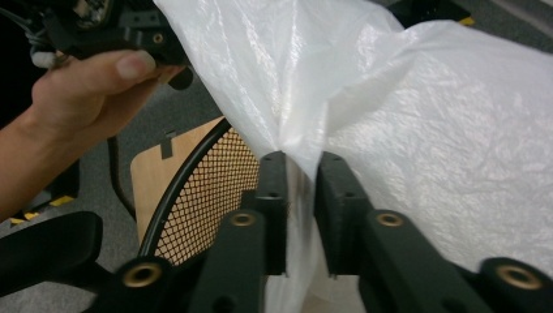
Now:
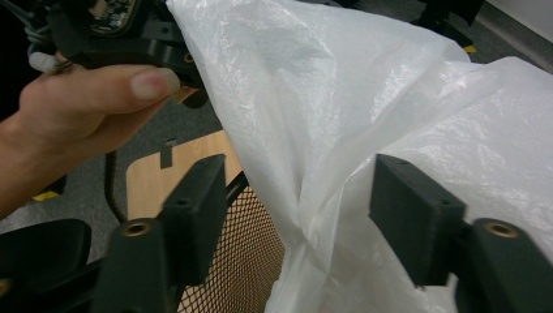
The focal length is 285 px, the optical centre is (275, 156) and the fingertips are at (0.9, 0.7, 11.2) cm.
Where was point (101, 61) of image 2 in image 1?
[89, 51]
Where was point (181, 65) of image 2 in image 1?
[151, 46]
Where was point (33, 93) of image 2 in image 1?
[42, 87]
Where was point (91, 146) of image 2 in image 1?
[96, 132]
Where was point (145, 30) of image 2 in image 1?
[121, 21]
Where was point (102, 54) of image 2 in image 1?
[89, 44]
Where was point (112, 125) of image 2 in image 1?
[111, 111]
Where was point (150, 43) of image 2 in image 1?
[125, 31]
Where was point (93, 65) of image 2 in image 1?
[83, 55]
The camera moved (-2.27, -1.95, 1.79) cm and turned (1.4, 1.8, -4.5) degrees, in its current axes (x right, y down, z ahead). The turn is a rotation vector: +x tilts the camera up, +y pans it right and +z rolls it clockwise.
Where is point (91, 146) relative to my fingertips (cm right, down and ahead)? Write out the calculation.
Same point in image 1: (96, 132)
Lens distortion: small
Corrected for the turn = (96, 132) rotated by (-1.4, -1.8, 4.5) degrees = (86, 124)
Parallax in y = 124 - 146 = -22 px
Pixels from centre = 124 - 156 = -32 px
Depth = (focal length * move down - pixels from centre * move ahead) / parallax = (285 * (-1.95) - (-32) * 1.79) / (-22) = (-555.75 - (-57.28)) / (-22) = -498.47 / (-22) = 22.7 cm
Right of the camera = (x - centre x) * depth / focal length = (91 - 275) * 22.7 / 285 = -14.7 cm
Down from the camera = (y - centre y) * depth / focal length = (146 - 156) * 22.7 / 285 = -0.8 cm
From the fingertips = (right, down, depth) - fingertips = (-14.7, -0.8, 22.7) - (0.9, 0.7, 11.2) = (-15.6, -1.5, 11.5) cm
Between the fingers? no
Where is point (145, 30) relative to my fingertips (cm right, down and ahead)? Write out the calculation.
Same point in image 1: (121, 21)
Lens distortion: small
Corrected for the turn = (121, 21) rotated by (-1.4, -1.8, 4.5) degrees = (122, 15)
Parallax in x = 122 - 145 = -23 px
Pixels from centre = 122 - 275 = -153 px
Depth = (focal length * move right - pixels from centre * move ahead) / parallax = (285 * (-2.27) - (-153) * 1.79) / (-23) = (-646.95 - (-273.87)) / (-23) = -373.08 / (-23) = 16.2 cm
Right of the camera = (x - centre x) * depth / focal length = (145 - 275) * 16.2 / 285 = -7.4 cm
Down from the camera = (y - centre y) * depth / focal length = (30 - 156) * 16.2 / 285 = -7.2 cm
From the fingertips = (right, down, depth) - fingertips = (-7.4, -7.2, 16.2) - (0.9, 0.7, 11.2) = (-8.3, -7.9, 5.0) cm
Between the fingers? no
